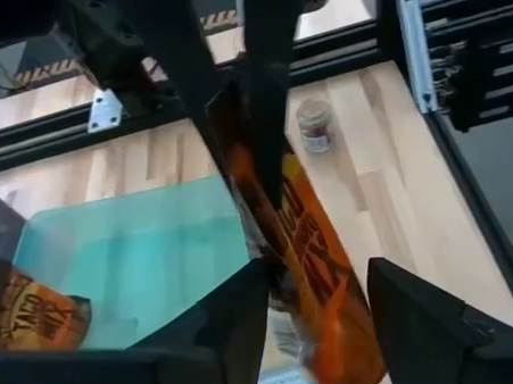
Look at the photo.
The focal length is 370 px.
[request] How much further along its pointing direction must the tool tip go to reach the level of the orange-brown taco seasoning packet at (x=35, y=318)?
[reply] About 18.5 centimeters
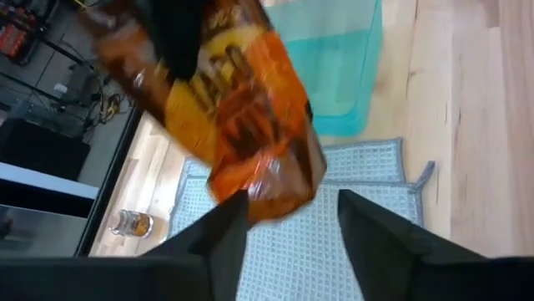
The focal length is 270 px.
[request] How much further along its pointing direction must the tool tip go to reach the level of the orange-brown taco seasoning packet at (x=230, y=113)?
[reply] About 2.9 centimeters
